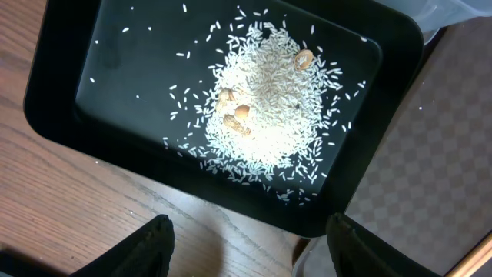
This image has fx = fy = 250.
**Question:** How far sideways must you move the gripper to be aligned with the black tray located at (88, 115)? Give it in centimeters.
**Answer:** Left by 15.0 centimeters.

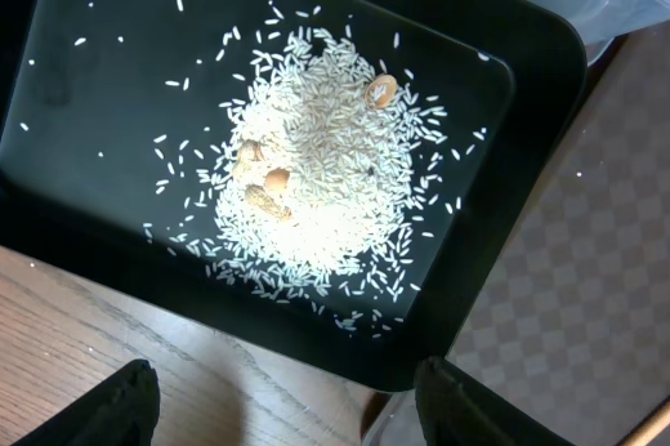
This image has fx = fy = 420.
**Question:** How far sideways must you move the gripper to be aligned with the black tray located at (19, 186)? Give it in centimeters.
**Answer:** Left by 14.6 centimeters.

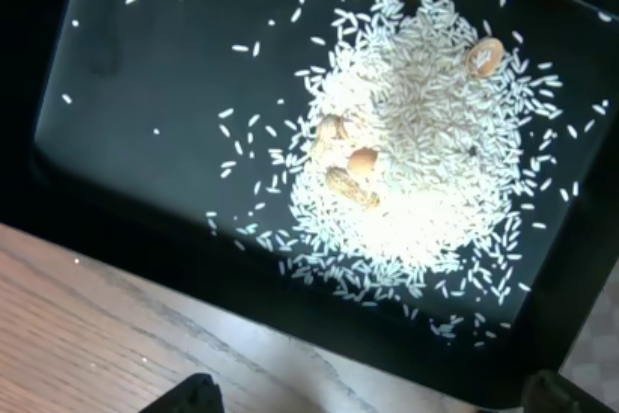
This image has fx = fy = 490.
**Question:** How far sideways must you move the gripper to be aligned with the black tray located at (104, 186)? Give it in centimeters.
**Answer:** Left by 12.5 centimeters.

